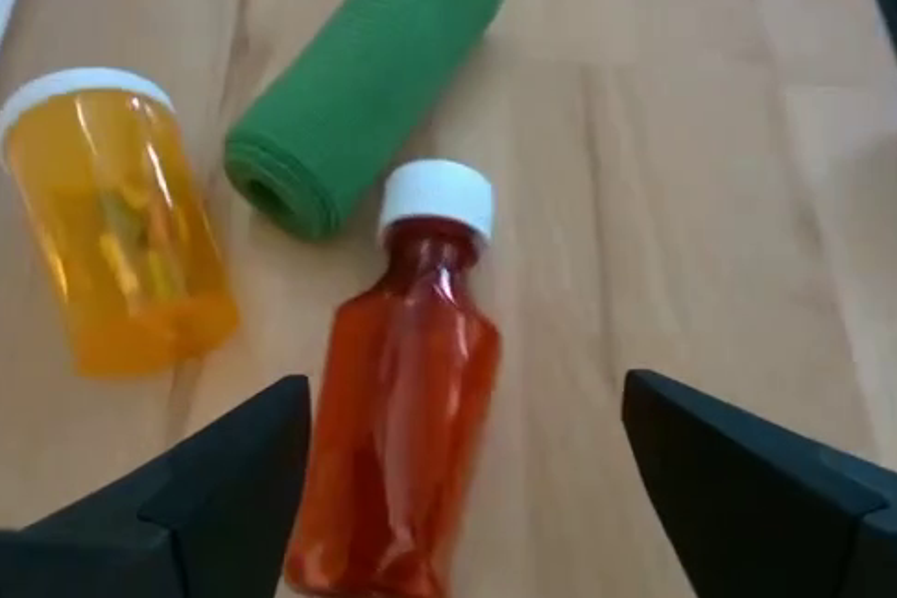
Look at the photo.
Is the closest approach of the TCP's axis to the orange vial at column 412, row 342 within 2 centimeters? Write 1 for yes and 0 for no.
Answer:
1
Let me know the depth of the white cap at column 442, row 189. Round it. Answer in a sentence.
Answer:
It's roughly 15 centimeters from the lens.
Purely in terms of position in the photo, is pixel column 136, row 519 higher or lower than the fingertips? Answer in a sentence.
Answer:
Pixel column 136, row 519 is lower in the photo.
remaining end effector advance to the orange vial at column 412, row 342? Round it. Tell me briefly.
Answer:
Around 2 centimeters forward.
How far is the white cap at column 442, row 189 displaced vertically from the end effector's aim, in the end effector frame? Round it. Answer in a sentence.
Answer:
Move 3 centimeters up.
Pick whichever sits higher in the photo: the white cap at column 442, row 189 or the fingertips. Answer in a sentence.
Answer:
The white cap at column 442, row 189 is higher in the photo.
